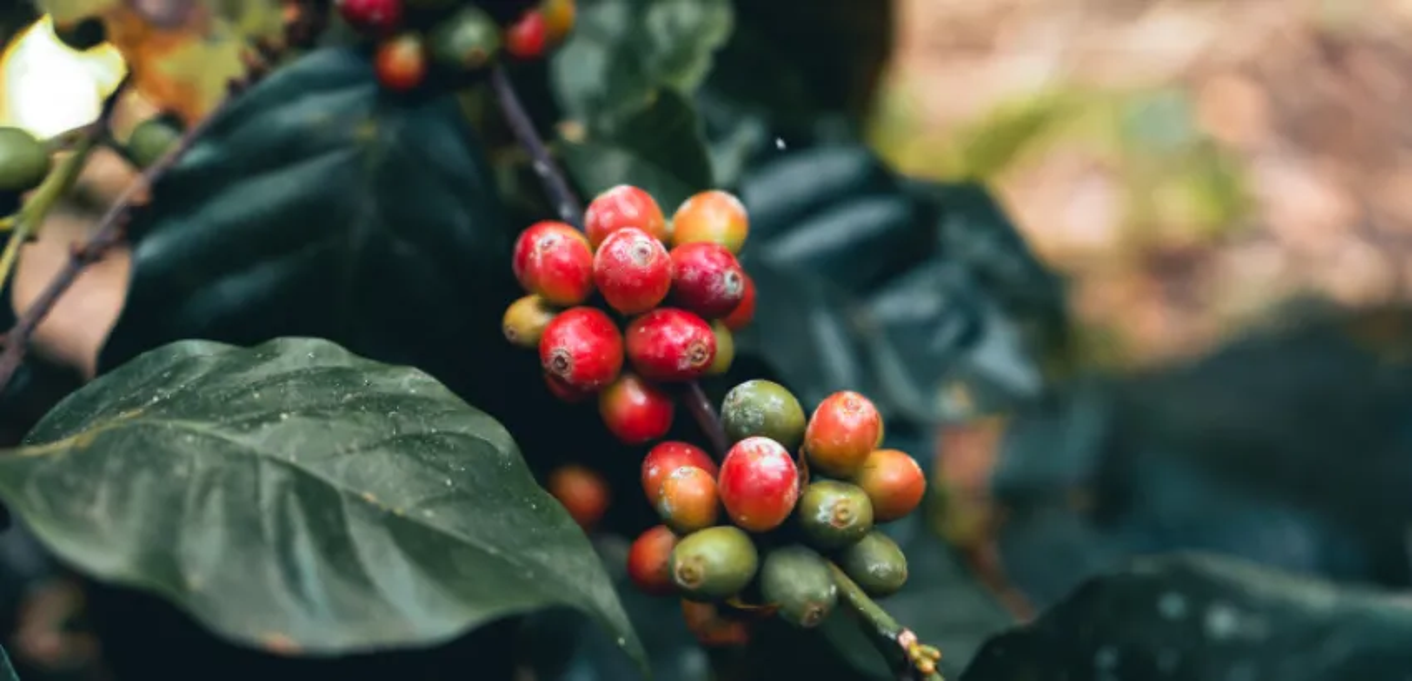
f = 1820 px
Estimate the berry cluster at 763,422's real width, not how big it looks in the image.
About 4.8 centimeters.
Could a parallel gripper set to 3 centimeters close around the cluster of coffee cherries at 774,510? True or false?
false
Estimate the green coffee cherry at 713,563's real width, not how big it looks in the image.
About 1.3 centimeters.
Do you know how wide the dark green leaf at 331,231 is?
Looks like 6.9 centimeters.
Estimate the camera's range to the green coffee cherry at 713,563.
Around 26.7 centimeters.
